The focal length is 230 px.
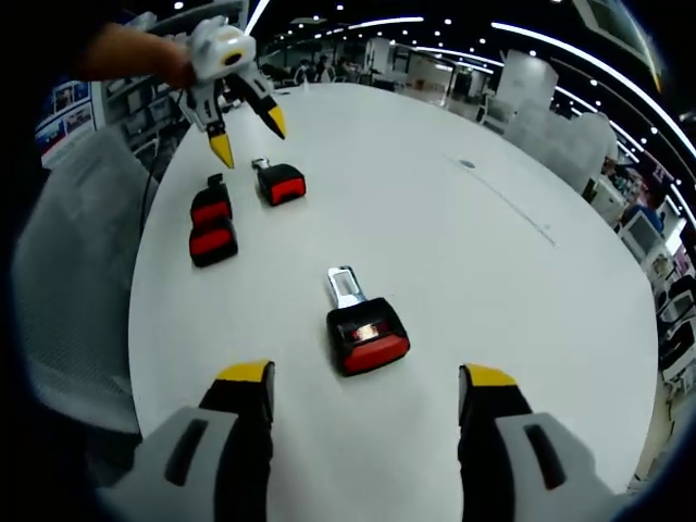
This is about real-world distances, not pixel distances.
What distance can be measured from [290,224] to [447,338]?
7.71 inches

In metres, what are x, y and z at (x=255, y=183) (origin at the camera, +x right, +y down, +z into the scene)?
(-0.147, -0.123, 0.300)

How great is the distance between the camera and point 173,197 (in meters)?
0.278

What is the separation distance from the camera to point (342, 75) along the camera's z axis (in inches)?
154.57

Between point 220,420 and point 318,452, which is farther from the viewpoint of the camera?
point 318,452

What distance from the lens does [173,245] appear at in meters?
0.215

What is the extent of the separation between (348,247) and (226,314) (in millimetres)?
132

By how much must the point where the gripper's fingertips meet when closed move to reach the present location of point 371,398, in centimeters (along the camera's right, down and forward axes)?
(0.7, 2.9, 1.6)

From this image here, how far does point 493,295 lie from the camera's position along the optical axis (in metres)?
0.205

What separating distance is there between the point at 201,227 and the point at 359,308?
17.5 cm

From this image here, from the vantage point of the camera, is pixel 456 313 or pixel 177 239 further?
pixel 177 239

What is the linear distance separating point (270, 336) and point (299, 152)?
1.099 ft

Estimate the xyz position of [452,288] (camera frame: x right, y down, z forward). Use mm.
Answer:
(94, 21, 207)

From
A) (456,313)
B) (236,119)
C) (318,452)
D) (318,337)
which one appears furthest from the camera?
(236,119)

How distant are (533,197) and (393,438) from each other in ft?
1.713

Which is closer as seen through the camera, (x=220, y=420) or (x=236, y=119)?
(x=220, y=420)

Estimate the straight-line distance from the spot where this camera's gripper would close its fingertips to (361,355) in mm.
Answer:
13

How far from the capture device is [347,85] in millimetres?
1231

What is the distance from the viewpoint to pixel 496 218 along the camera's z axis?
296 millimetres

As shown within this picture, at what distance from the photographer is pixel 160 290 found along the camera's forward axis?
0.574ft

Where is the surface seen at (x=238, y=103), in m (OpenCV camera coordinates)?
(-0.498, -0.701, 0.709)

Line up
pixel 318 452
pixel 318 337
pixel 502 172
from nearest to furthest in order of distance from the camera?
pixel 318 452 → pixel 318 337 → pixel 502 172

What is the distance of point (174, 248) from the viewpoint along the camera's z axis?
0.211 meters

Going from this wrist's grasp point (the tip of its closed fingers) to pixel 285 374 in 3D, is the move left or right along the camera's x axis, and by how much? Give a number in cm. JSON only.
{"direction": "left", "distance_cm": 5.4}

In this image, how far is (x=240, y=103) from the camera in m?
0.730

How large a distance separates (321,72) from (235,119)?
5101 millimetres

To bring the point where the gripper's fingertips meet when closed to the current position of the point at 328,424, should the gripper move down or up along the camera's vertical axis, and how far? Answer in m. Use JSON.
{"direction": "down", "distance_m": 0.043}
